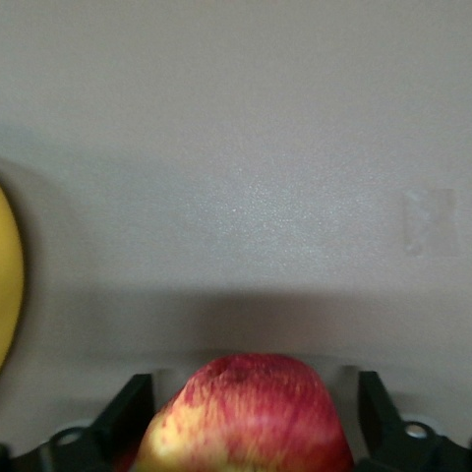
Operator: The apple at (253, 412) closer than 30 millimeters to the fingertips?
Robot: No.
